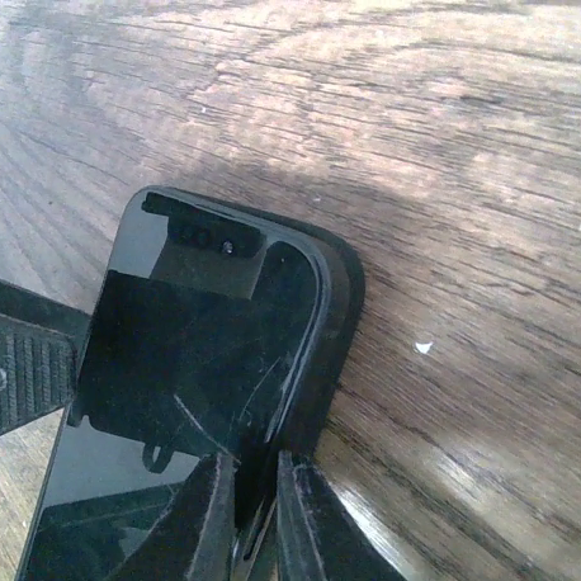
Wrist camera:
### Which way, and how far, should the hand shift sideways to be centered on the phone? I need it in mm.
7 to the left

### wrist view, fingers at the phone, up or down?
up

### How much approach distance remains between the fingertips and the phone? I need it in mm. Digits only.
17

